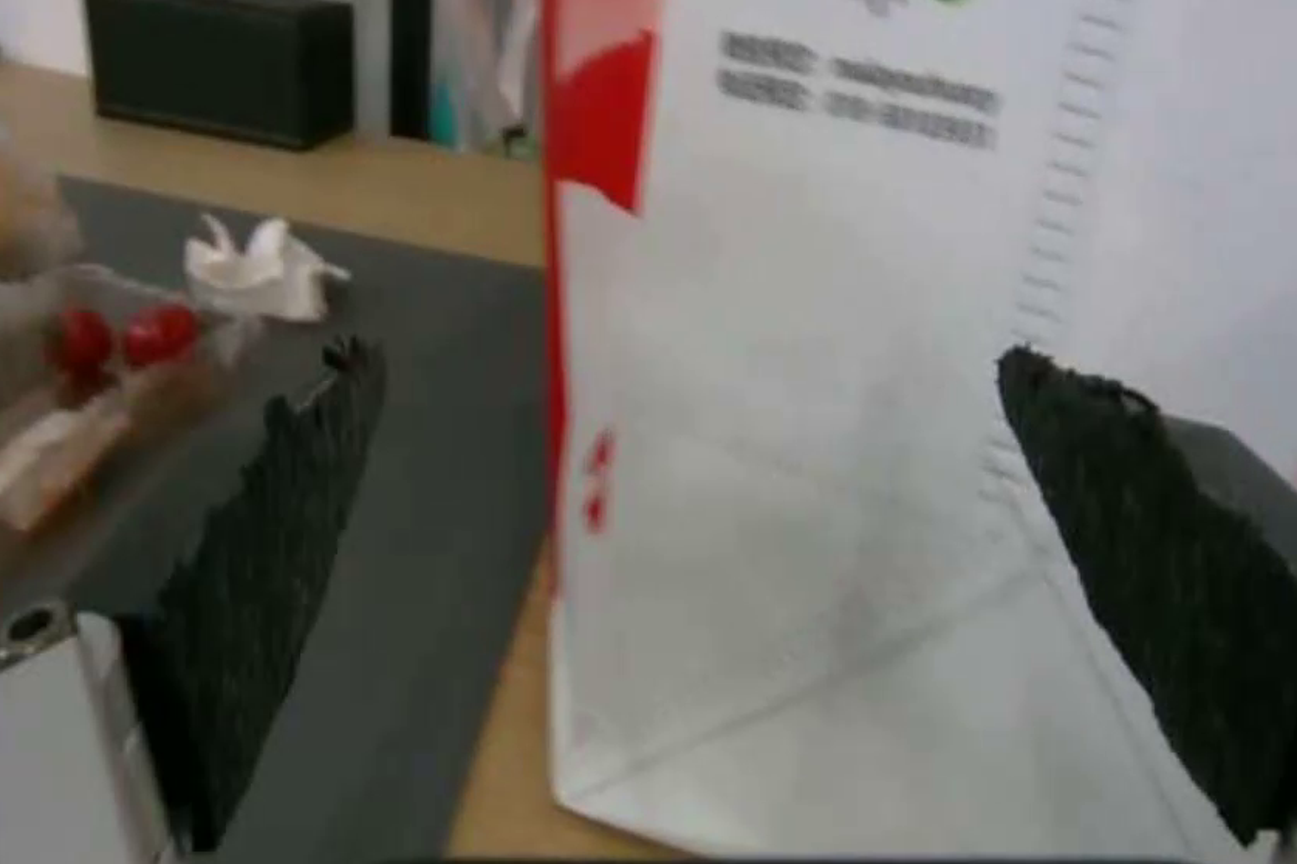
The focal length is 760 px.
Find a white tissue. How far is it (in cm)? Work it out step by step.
Pixel: (276, 281)
Edge pixels: (260, 315), (272, 218)
Apparent size = sqrt((272 - 260)^2 + (315 - 218)^2) = 98 px
Physical size ≈ 5.4 cm
Distance from the camera = focal length * physical size / apparent size = 760 * 5.4 / 98 = 41.9 cm
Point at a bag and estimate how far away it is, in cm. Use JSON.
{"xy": [926, 92], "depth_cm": 15.6}
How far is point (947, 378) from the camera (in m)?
0.16
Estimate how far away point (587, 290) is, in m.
0.19
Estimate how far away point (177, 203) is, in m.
0.53
